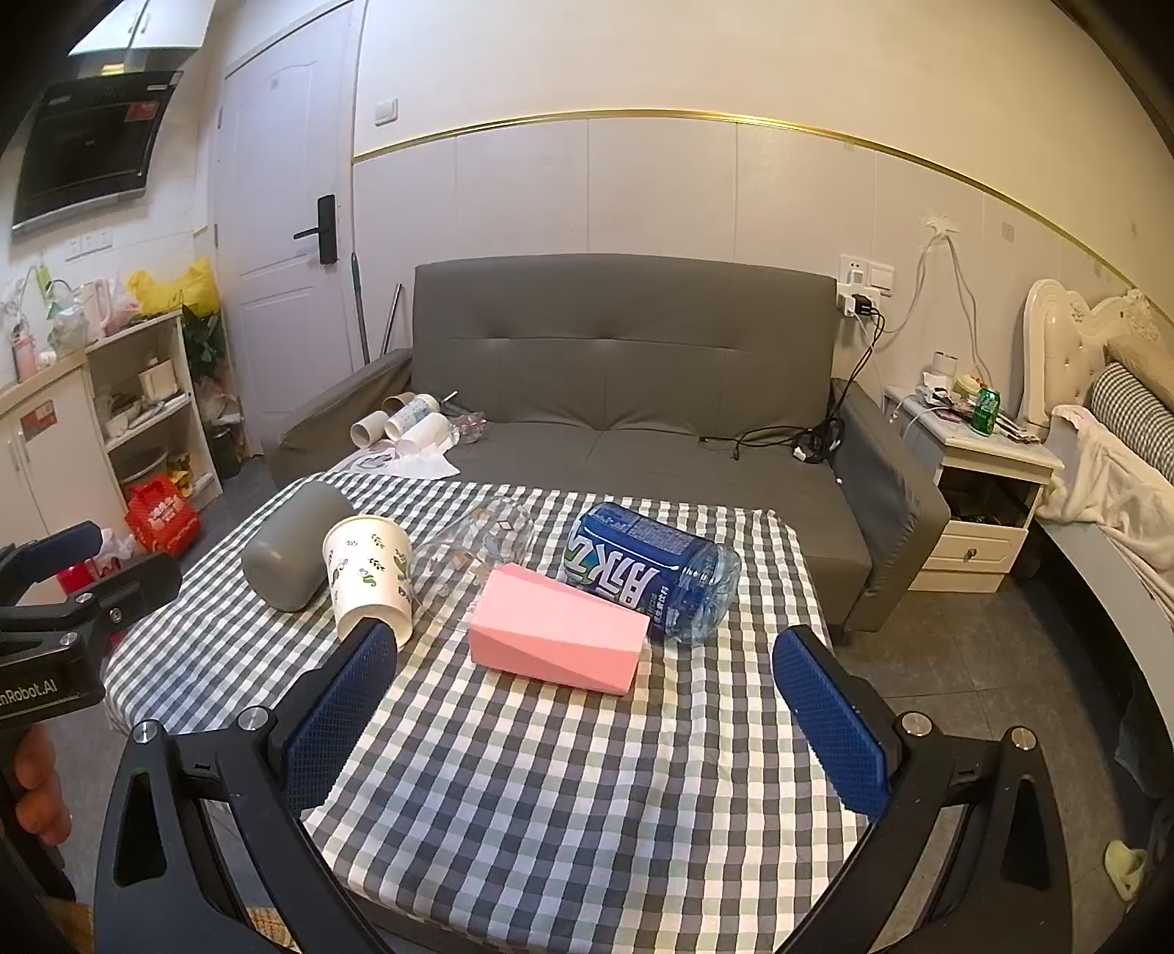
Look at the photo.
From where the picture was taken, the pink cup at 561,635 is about 24.1 cm away.
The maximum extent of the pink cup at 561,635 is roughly 9.7 cm.
